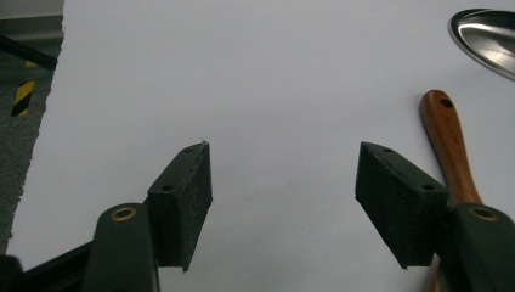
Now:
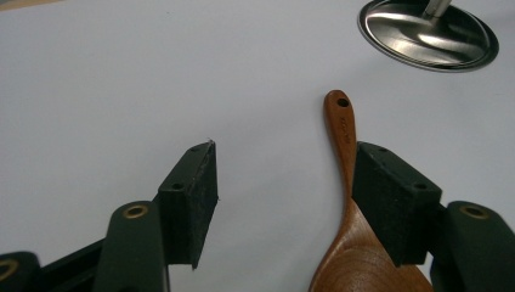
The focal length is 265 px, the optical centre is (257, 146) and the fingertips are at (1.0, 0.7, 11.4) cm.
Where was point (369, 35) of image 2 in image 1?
[464, 44]
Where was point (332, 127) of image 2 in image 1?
[436, 126]
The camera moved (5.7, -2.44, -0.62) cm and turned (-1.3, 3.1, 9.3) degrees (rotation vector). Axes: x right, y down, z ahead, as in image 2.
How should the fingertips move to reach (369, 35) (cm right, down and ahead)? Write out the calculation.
Same point in image 1: (464, 44)
Lens distortion: small
Corrected for the turn = (464, 44) rotated by (1.3, -3.1, -9.3) degrees = (425, 11)
Disparity in x = 425 - 369 = 56 px
Pixels from centre = 425 - 257 = 168 px
Depth = (focal length * move right - pixels from centre * move ahead) / disparity = (265 * 5.7 - 168 * (-0.62)) / 56 = (1510.5 - (-104.16)) / 56 = 1614.66 / 56 = 28.8 cm
Right of the camera = (x - centre x) * depth / focal length = (369 - 257) * 28.8 / 265 = 12.2 cm
Down from the camera = (y - centre y) * depth / focal length = (35 - 146) * 28.8 / 265 = -12.1 cm
Offset = (right, down, depth) - fingertips = (12.2, -12.1, 28.8) - (1.0, 0.7, 11.4) = (11.2, -12.8, 17.4) cm
Is that point where the fingertips would close? no
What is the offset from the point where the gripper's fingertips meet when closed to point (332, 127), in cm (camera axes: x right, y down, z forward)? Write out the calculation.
Same point in image 1: (436, 126)
Lens distortion: small
Corrected for the turn = (436, 126) rotated by (1.3, -3.1, -9.3) degrees = (411, 94)
Disparity in x = 411 - 332 = 79 px
Pixels from centre = 411 - 257 = 154 px
Depth = (focal length * move right - pixels from centre * move ahead) / disparity = (265 * 5.7 - 154 * (-0.62)) / 79 = (1510.5 - (-95.48)) / 79 = 1605.98 / 79 = 20.3 cm
Right of the camera = (x - centre x) * depth / focal length = (332 - 257) * 20.3 / 265 = 5.7 cm
Down from the camera = (y - centre y) * depth / focal length = (127 - 146) * 20.3 / 265 = -1.5 cm
Offset = (right, down, depth) - fingertips = (5.7, -1.5, 20.3) - (1.0, 0.7, 11.4) = (4.7, -2.2, 8.9) cm
Is that point where the fingertips would close? no
